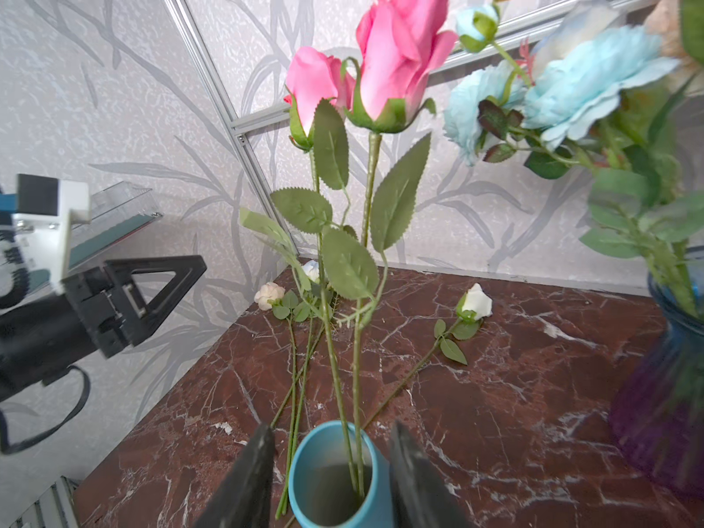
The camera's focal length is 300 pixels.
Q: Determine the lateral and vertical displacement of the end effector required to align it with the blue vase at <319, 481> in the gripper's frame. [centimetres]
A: left: 0.5; down: 17.3
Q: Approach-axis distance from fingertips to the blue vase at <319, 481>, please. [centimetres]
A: 8.4
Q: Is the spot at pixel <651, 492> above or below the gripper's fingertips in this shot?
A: below
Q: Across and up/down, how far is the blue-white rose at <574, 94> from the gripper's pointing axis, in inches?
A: right: 6.4; up: 3.7
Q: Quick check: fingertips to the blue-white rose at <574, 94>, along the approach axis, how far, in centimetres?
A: 15.3
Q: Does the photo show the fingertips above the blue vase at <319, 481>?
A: yes
